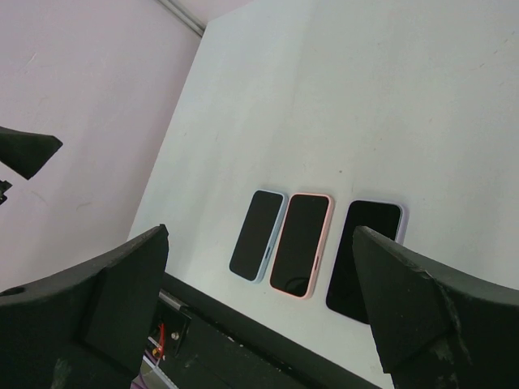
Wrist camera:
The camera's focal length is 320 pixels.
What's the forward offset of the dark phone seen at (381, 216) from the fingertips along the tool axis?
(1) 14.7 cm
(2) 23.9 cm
1
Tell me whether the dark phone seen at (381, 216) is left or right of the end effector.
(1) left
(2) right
2
